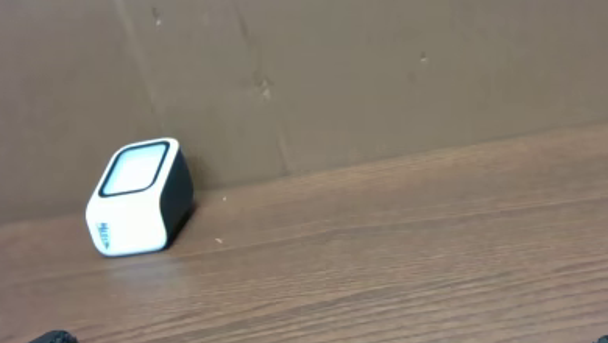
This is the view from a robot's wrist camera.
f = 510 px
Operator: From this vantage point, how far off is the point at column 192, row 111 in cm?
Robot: 64.9 cm
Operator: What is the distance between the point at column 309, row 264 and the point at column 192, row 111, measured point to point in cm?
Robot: 28.3 cm
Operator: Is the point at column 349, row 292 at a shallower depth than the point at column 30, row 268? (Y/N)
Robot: Y
